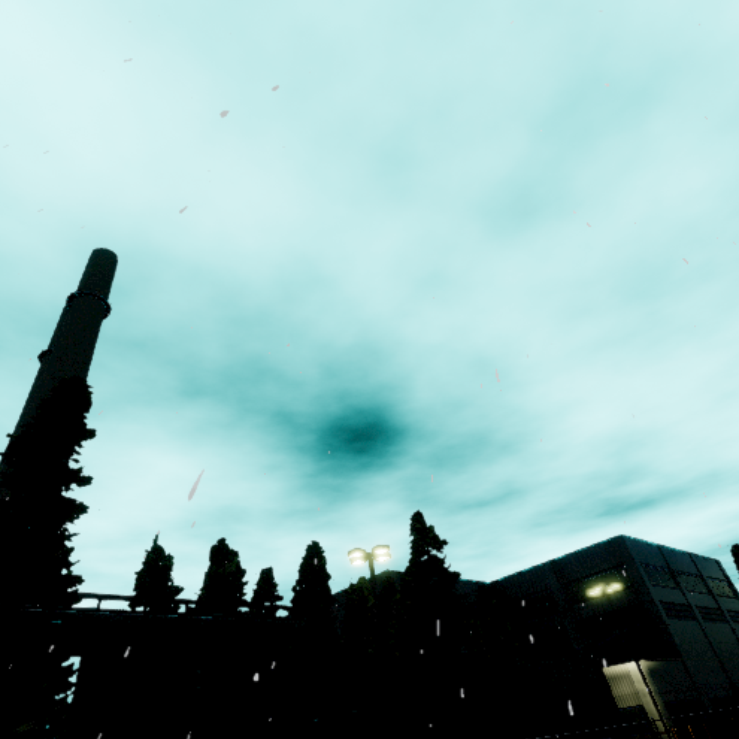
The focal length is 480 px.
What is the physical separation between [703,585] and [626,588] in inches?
614

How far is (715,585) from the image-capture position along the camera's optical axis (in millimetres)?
60007

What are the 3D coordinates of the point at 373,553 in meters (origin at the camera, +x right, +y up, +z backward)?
(0.02, -9.16, -25.50)

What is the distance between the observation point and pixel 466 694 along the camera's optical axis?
51.5ft

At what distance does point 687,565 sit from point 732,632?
6.55m

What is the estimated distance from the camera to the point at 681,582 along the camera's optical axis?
2086 inches

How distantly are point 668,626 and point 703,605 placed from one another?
39.3 ft

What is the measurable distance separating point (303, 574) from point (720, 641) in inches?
1650

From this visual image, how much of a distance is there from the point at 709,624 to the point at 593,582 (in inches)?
477

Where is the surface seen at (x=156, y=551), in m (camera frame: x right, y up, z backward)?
(-19.29, -15.92, -42.70)

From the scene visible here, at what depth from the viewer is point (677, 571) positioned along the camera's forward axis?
5455 centimetres

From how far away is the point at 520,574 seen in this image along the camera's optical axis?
2219 inches

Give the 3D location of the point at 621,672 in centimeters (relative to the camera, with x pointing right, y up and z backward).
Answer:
(1849, -2228, -3993)

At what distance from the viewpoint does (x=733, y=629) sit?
55.2 metres

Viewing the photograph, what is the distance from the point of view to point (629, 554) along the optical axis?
4890cm

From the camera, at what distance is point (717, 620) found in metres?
54.2

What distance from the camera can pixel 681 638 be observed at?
1831 inches

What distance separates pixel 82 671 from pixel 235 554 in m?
31.4
